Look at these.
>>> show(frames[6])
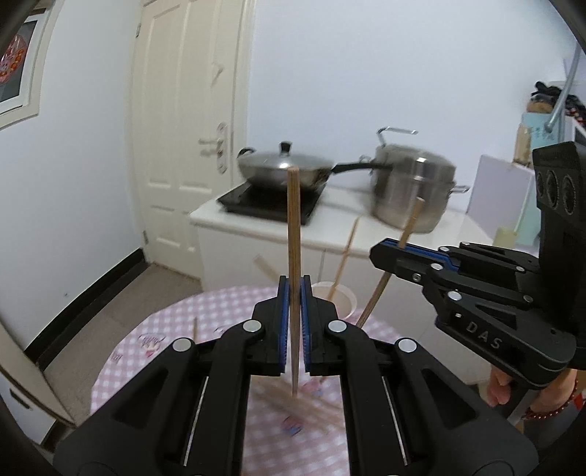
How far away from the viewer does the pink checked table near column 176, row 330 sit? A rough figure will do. Its depth is about 34 cm.
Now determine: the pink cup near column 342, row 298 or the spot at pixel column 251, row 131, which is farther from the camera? It would be the spot at pixel column 251, row 131.
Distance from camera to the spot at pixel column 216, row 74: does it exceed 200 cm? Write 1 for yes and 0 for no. 0
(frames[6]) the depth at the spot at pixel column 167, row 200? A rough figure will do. Close to 125 cm.
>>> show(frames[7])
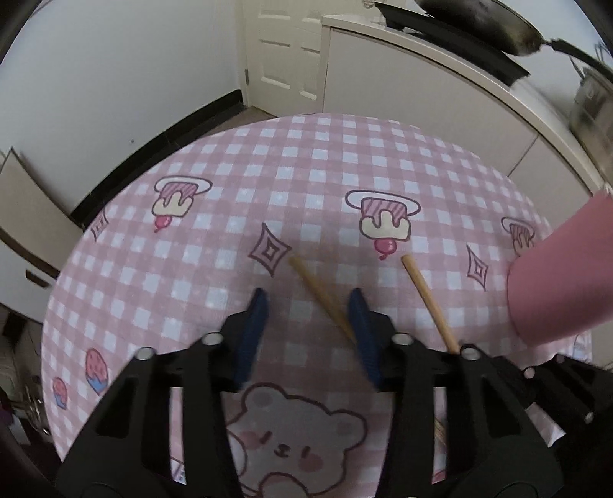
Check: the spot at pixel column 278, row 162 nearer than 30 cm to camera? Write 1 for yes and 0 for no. 1
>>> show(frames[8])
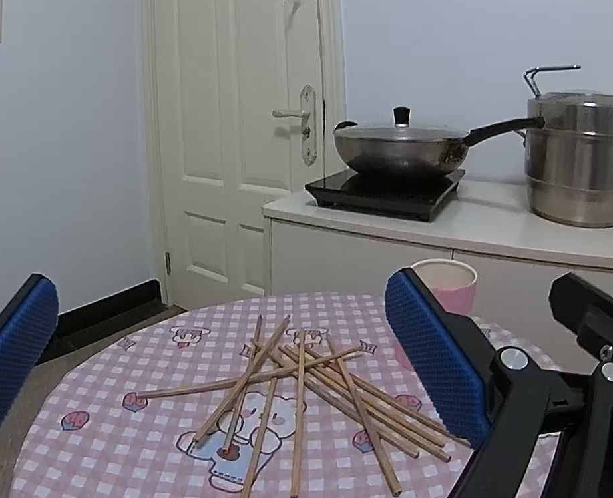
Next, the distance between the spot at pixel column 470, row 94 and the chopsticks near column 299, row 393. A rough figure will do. I get 91 cm.
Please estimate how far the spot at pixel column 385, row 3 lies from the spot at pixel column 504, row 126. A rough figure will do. It comes to 61 cm.
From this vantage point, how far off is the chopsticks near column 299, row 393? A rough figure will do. It's 41 cm away.
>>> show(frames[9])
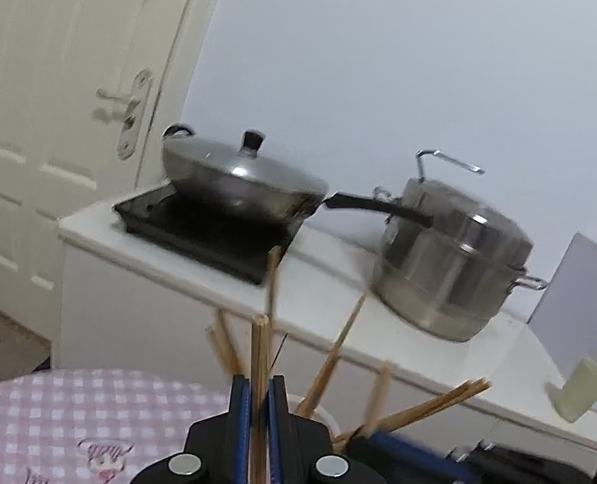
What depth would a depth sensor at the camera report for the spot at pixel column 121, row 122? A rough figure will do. I'd say 99 cm.
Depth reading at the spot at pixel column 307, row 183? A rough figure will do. 79 cm.
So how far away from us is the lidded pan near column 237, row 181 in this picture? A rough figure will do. Approximately 60 cm.
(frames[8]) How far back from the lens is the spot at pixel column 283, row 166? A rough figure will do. It's 137 cm away.
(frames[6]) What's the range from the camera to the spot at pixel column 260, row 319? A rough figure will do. The spot at pixel column 260, row 319 sits about 9 cm away.
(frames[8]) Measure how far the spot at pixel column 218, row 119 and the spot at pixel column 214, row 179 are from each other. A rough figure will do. Roughly 24 cm in a straight line.
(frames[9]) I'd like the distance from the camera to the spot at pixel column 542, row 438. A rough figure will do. The camera is 53 cm from the spot at pixel column 542, row 438.
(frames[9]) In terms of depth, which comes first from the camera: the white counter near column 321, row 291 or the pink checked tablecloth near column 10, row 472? It's the pink checked tablecloth.
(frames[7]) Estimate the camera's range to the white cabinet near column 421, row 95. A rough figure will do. Estimated at 29 cm.
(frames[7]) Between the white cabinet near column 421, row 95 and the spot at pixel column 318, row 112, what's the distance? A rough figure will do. Straight line: 24 cm.
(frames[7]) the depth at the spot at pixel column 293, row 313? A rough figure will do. 12 cm from the camera.
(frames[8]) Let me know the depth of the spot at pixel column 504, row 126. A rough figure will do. Approximately 66 cm.
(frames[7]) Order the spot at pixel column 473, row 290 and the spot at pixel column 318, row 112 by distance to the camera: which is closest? the spot at pixel column 473, row 290
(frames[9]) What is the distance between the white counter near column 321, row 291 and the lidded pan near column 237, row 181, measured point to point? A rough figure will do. Somewhere around 23 cm.
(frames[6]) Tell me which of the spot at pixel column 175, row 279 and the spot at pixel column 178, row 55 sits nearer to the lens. The spot at pixel column 178, row 55 is in front.
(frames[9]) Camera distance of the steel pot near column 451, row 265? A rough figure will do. Around 63 cm.
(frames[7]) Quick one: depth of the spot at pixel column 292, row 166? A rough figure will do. Depth: 17 cm.
